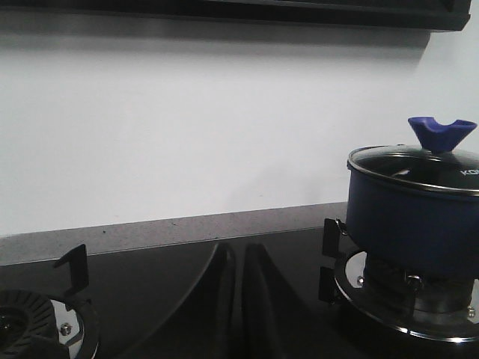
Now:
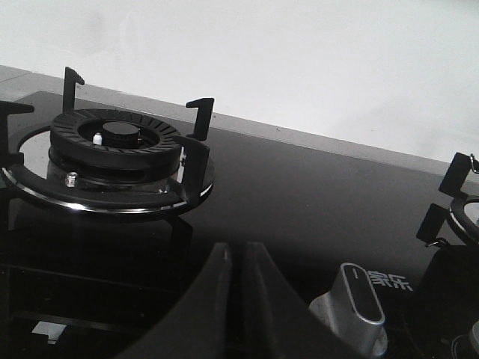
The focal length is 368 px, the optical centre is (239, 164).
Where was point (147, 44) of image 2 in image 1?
[10, 183]
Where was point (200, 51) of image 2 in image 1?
[71, 174]
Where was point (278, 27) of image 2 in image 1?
[143, 132]
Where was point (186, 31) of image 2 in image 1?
[50, 160]
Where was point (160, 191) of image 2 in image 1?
out of view
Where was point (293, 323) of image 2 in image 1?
on the gripper
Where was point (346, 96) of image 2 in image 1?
[228, 173]
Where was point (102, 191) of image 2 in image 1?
out of view
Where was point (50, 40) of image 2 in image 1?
out of view
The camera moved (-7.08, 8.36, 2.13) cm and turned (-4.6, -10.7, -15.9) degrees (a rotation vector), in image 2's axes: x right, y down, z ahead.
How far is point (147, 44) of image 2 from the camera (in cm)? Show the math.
Same point in image 1: (10, 183)
Lens distortion: small
Corrected for the turn = (10, 183) rotated by (4.6, 10.7, 15.9) degrees = (102, 104)
Disparity in y = 104 - 44 = 60 px
Pixels from centre = 104 - 164 = -60 px
Depth = (focal length * move down - pixels from centre * move ahead) / disparity = (368 * 8.36 - (-60) * 2.13) / 60 = (3076.48 - (-127.8)) / 60 = 3204.28 / 60 = 53.4 cm
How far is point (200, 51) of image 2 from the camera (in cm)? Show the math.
Same point in image 1: (71, 174)
Lens distortion: small
Corrected for the turn = (71, 174) rotated by (4.6, 10.7, 15.9) degrees = (154, 110)
Disparity in y = 110 - 51 = 59 px
Pixels from centre = 110 - 164 = -54 px
Depth = (focal length * move down - pixels from centre * move ahead) / disparity = (368 * 8.36 - (-54) * 2.13) / 59 = (3076.48 - (-115.02)) / 59 = 3191.5 / 59 = 54.1 cm
